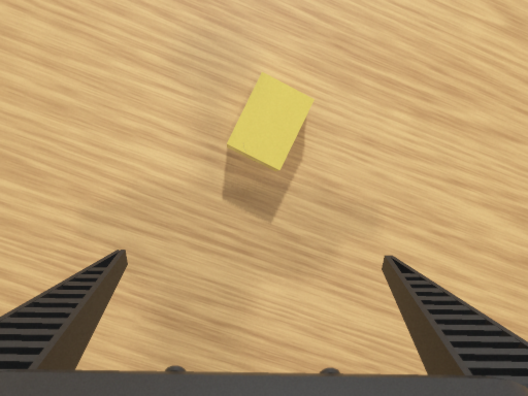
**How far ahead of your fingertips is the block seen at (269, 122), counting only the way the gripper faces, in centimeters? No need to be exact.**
7 centimeters

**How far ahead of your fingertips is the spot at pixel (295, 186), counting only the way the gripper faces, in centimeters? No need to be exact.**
8 centimeters

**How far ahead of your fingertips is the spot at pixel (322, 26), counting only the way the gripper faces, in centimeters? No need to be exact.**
12 centimeters

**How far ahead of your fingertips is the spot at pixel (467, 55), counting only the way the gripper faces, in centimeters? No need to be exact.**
12 centimeters

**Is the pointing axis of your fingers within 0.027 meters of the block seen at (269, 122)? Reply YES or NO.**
NO

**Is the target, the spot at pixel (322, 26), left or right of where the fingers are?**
Right

